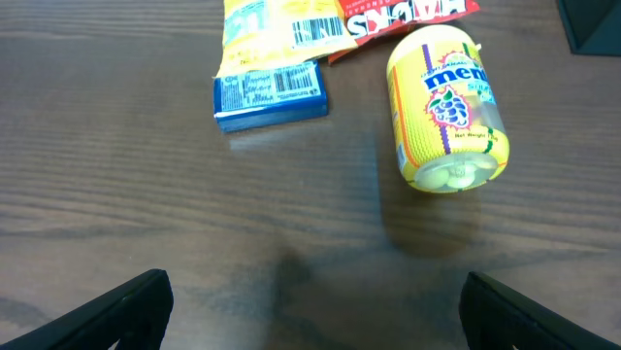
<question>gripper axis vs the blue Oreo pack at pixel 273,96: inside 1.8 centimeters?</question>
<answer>No.</answer>
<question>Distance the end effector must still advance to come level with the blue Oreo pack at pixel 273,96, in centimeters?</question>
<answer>14.5 centimeters.</answer>
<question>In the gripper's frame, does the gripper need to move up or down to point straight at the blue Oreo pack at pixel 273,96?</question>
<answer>The gripper should go up.</answer>
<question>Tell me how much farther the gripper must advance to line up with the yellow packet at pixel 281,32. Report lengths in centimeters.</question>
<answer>Close to 18.7 centimeters.</answer>
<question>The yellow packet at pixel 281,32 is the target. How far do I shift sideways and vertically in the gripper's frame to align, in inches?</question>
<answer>The gripper should go 0.9 inches left and 2.5 inches up.</answer>
